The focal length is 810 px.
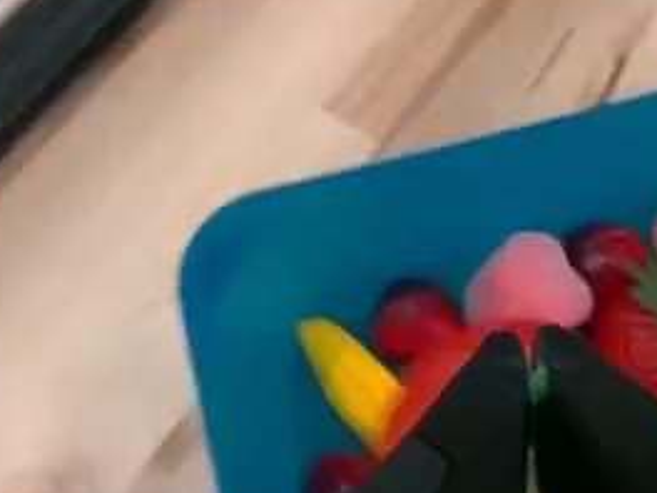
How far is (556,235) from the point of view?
207 millimetres

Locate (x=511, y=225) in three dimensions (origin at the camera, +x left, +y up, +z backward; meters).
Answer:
(-0.046, 0.005, -0.199)

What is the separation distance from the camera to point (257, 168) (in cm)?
25.1

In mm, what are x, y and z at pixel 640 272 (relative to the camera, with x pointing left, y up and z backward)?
(-78, -7, -192)

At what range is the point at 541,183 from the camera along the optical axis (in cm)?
18.5

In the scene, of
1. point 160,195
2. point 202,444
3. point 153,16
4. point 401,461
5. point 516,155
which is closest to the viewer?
point 401,461

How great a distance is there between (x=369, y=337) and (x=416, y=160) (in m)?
0.066

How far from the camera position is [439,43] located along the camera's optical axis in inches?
10.40

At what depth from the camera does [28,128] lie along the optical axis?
0.867 ft

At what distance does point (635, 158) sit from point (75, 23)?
0.175m

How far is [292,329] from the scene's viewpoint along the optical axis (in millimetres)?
213

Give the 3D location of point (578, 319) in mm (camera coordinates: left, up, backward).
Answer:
(-61, -18, -191)

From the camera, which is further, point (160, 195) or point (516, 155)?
point (160, 195)

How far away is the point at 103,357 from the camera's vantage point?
233 mm

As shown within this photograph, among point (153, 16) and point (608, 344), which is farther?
point (153, 16)

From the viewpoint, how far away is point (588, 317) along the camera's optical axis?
19.3 cm

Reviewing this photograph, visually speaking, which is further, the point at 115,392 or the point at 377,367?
the point at 115,392

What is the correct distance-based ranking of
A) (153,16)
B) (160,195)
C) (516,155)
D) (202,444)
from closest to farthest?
(516,155) → (202,444) → (160,195) → (153,16)

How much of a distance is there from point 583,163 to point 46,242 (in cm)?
15.6

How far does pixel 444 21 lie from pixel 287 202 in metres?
0.128

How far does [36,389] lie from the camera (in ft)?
0.757

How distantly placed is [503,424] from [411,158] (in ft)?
0.321
